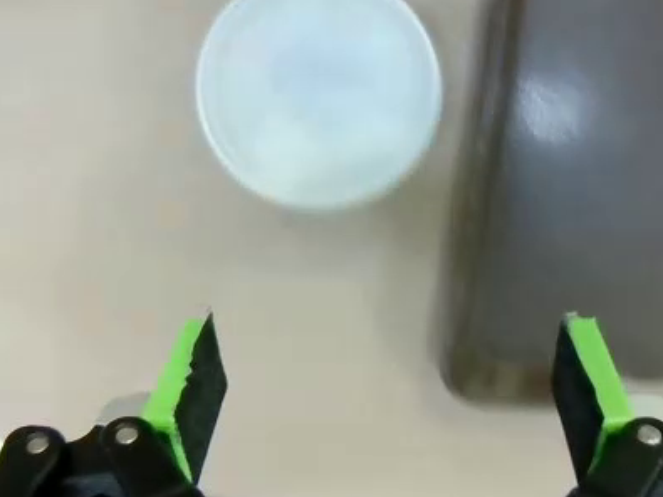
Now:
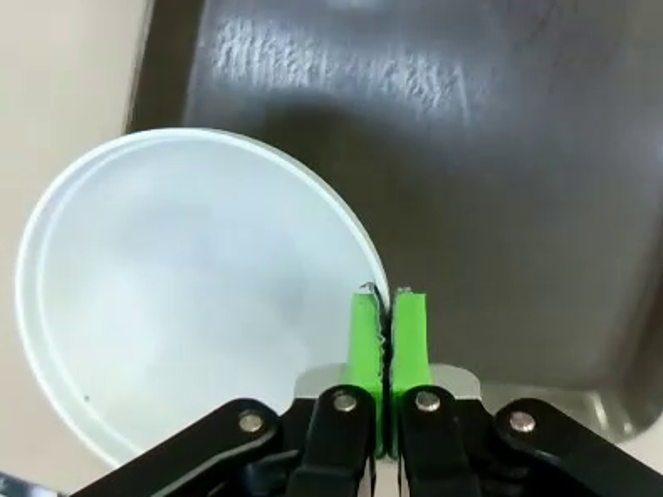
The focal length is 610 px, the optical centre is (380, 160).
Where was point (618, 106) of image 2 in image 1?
out of view
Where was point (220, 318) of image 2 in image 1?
hidden
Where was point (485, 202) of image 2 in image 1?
out of view
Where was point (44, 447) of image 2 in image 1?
[338, 481]
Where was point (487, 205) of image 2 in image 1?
out of view
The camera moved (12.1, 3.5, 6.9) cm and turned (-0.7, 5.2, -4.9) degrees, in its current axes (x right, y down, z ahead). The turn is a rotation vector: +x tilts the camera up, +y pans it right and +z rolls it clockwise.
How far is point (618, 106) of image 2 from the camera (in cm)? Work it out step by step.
Match in image 1: out of view, so can't triangulate
Depth: about 27.6 cm
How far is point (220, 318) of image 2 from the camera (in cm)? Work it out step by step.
Match in image 1: hidden, so can't triangulate
Depth: about 20.5 cm
